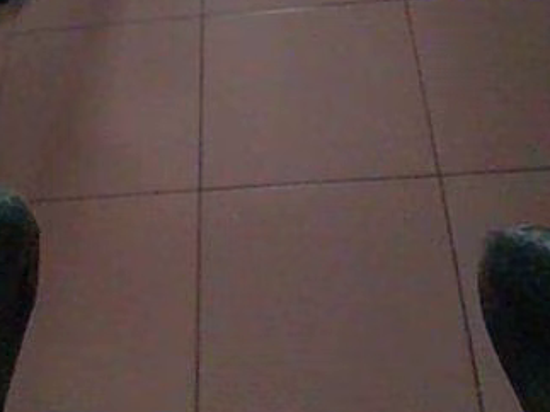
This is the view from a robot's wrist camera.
Input: what is distance of the spot at x=222, y=31 to the camera
Measure in inches. Just the number.
Output: 38.6
Input: Work out how far the spot at x=373, y=55 is from the camera's viewpoint. Measure in inches. Just the number.
Output: 37.0
Input: Distance from camera to the spot at x=34, y=152: does it exceed 67 inches? Return a boolean.
Output: false
Input: Report the depth value at the spot at x=237, y=283. Measure in inches. Just the number.
Output: 32.4
Input: From the camera, how far is the spot at x=467, y=11 (inches)? Just the number.
Output: 37.8
Input: Give me the range from the camera to the spot at x=295, y=217. Measure in inches. Just the number.
Output: 33.6
Input: Between the spot at x=222, y=31 and the spot at x=295, y=217, how far is it (inches)? Just the number.
Output: 12.1
